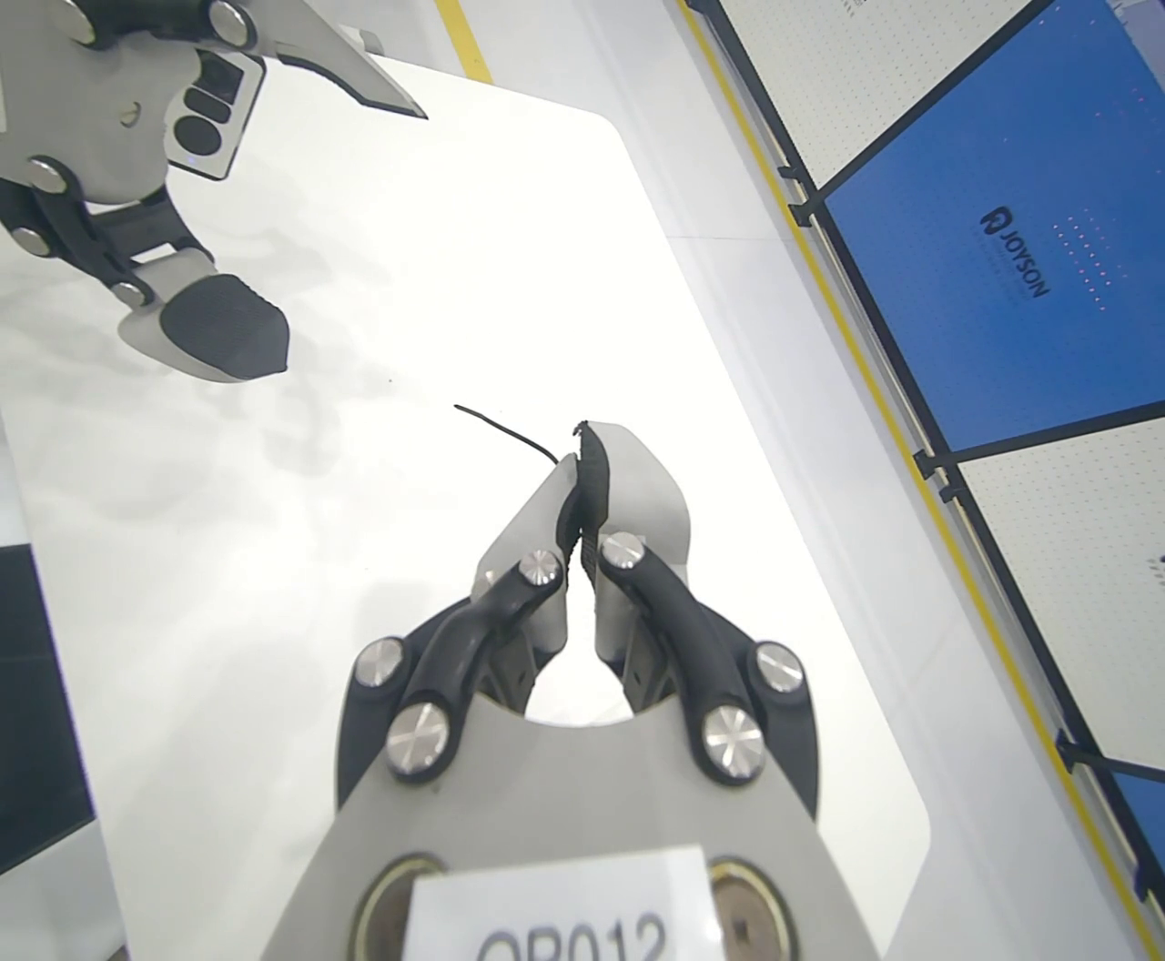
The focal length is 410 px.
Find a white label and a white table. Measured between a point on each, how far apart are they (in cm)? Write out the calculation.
White label: at (564, 911), depth ≈ 4.4 cm
White table: at (728, 510), depth ≈ 45.4 cm
Gap across the image ≈ 15.7 cm
Depth gap = 45.4 - 4.4 = 41.0 cm
Straight-line distance = √(gap across the image² + depth gap²) = √(15.7² + 41.0²) = 43.9 cm
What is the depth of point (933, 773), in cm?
147.5
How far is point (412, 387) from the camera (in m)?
0.328
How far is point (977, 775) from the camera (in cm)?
156.5
